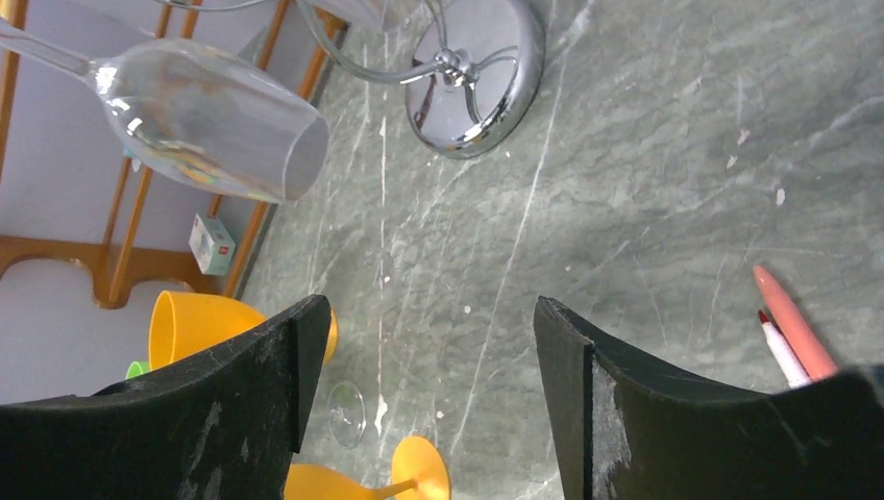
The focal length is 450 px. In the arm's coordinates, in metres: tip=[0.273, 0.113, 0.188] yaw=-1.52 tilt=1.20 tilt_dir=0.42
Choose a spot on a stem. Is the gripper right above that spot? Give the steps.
Stem: pixel (63, 59)
Going straight down, the gripper lands at: (644, 316)
Gap right in the image ≈ -0.124 m
Gap up in the image ≈ 0.102 m
Image right, in the arm's axes = (cos(yaw), sin(yaw)) = (cos(-1.52), sin(-1.52)) = (0.051, -0.999)
Image up, in the arm's axes = (-sin(yaw), cos(yaw)) = (0.999, 0.051)
Move = gap right * image right + gap up * image up = -0.124 * (0.051, -0.999) + 0.102 * (0.999, 0.051) = (0.096, 0.129) m
Target = tip + move = (0.273, 0.113) + (0.096, 0.129) = (0.369, 0.242) m
Distance to move = sqrt(0.096^2 + 0.129^2) = 0.161 m
Lined up (within 0.02 m)? 0.161 >= 0.02, so no
